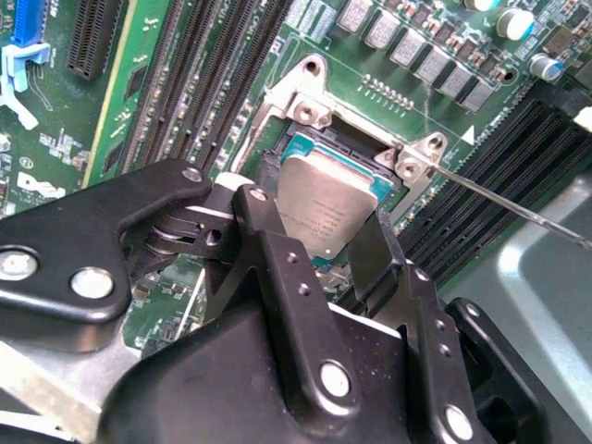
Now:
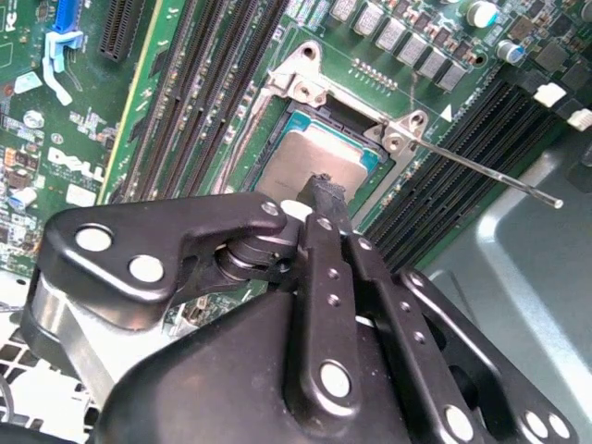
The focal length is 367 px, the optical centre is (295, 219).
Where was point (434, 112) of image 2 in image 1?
[454, 134]
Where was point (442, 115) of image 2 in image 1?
[464, 137]
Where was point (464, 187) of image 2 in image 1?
[486, 217]
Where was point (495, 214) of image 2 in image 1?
[518, 244]
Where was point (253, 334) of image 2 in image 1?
on the gripper
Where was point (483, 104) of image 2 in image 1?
[512, 125]
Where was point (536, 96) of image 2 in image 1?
[576, 119]
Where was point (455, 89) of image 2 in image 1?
[481, 109]
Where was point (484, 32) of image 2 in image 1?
[516, 45]
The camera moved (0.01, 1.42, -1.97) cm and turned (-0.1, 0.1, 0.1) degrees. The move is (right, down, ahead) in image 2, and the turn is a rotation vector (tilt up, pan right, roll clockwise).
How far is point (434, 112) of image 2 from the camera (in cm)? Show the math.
Match in image 1: (454, 134)
Lens distortion: small
With the camera's turn undone = (454, 134) rotated by (0.1, -0.1, -0.1) degrees = (453, 133)
Parallax in y = 133 - 112 = 21 px
Pixels from centre = 133 - 219 = -86 px
Depth = (focal length · move down - pixels from centre · move ahead) / parallax = (367 · 1.42 - (-86) · (-1.97)) / 21 = (521.14 - 169.42) / 21 = 351.72 / 21 = 16.7 cm
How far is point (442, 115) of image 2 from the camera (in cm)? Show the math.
Match in image 1: (464, 137)
Lens distortion: small
With the camera's turn undone = (464, 137) rotated by (0.1, -0.1, -0.1) degrees = (463, 136)
Parallax in x = 463 - 442 = 21 px
Pixels from centre = 463 - 295 = 168 px
Depth = (focal length · move right - pixels from centre · move ahead) / parallax = (367 · 0.01 - 168 · (-1.97)) / 21 = (3.67 - (-330.96)) / 21 = 334.63 / 21 = 15.9 cm
